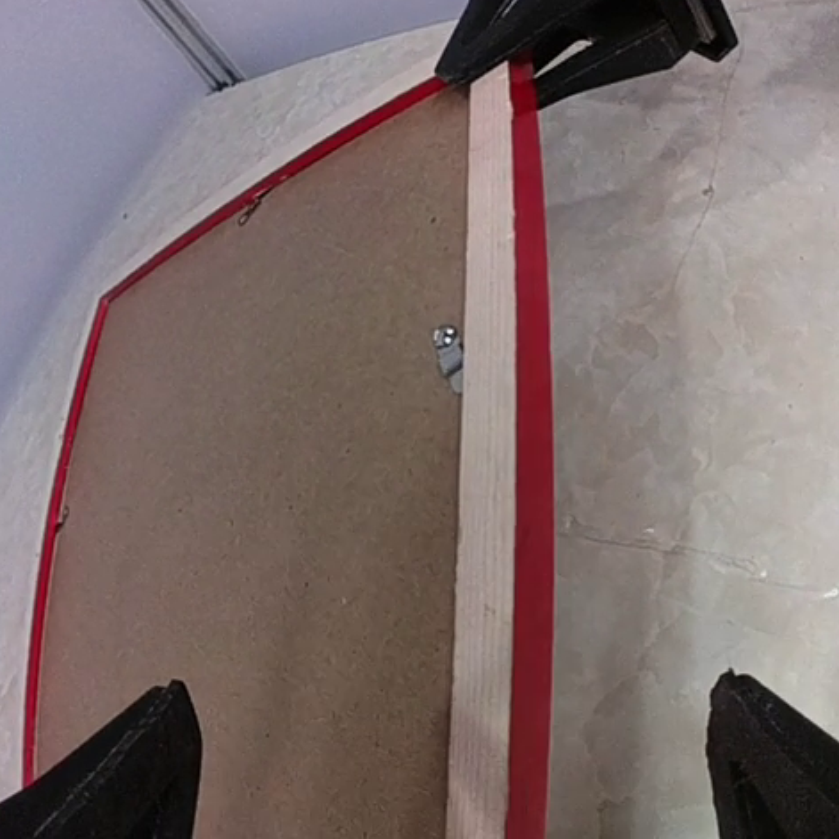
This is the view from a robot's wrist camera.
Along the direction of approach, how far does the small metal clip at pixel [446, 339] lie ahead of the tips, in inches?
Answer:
4.1 in
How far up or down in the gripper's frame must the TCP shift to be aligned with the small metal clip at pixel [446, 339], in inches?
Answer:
up: 1.1 in
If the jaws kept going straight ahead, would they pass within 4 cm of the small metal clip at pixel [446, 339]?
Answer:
yep
